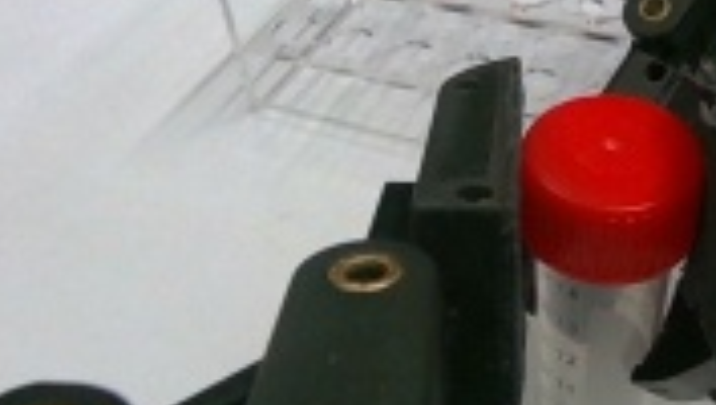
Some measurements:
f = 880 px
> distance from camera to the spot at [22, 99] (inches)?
15.0in
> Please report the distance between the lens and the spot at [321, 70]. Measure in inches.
14.1in
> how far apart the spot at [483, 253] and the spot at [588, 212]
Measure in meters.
0.013m
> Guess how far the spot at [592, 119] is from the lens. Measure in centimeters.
8.8cm
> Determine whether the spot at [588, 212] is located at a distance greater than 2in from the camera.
Yes
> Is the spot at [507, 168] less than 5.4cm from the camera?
No
